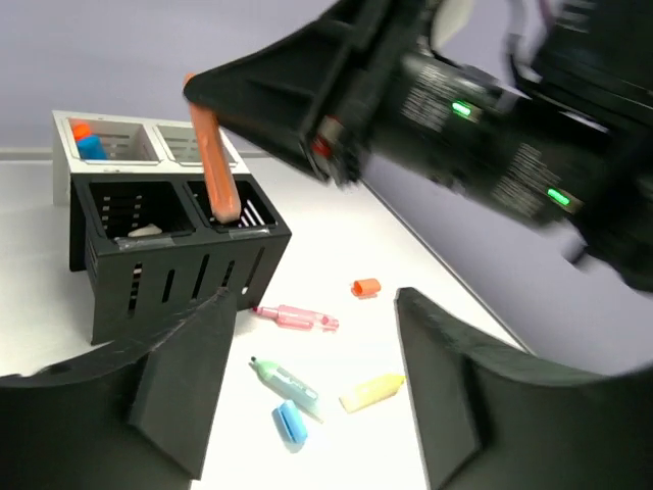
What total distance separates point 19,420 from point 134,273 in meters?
0.32

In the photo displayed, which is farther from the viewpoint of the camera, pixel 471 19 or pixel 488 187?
pixel 471 19

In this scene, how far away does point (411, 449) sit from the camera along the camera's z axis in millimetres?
447

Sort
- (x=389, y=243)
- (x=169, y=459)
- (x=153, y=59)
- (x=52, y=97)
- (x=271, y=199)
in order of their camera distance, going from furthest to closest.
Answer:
1. (x=389, y=243)
2. (x=271, y=199)
3. (x=153, y=59)
4. (x=52, y=97)
5. (x=169, y=459)

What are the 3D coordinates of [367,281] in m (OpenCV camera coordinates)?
(0.058, 0.046, 0.605)

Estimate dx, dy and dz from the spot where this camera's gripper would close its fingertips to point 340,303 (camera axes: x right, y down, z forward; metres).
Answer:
(0.021, 0.059, 0.422)

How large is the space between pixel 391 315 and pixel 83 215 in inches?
16.40

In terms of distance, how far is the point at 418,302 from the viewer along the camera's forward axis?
123mm

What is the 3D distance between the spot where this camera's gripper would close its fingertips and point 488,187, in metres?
0.11

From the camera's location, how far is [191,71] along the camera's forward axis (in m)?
0.62

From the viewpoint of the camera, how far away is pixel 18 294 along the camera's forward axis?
0.39 metres

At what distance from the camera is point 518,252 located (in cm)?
72.1

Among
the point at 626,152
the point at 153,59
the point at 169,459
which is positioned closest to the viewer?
the point at 169,459

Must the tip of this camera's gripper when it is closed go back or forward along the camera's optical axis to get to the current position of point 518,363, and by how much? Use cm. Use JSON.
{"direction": "back", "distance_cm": 7.3}

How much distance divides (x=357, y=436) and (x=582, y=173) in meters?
0.36

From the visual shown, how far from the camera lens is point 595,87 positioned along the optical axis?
0.16 meters

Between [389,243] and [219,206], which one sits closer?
[219,206]

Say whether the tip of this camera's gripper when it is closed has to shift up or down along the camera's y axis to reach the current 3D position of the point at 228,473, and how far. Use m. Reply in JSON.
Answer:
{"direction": "down", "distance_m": 0.182}

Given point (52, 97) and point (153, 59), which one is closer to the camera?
point (52, 97)

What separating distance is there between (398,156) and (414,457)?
0.37 m

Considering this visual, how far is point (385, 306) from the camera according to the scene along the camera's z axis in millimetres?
608

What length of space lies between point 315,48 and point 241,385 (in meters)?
0.34

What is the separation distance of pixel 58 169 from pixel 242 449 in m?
0.37

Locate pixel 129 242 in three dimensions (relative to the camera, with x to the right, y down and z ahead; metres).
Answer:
(-0.165, -0.007, 0.326)

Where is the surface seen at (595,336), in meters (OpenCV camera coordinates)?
(0.439, 0.141, 0.652)

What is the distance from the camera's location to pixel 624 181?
175 mm

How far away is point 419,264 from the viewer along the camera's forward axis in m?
0.74
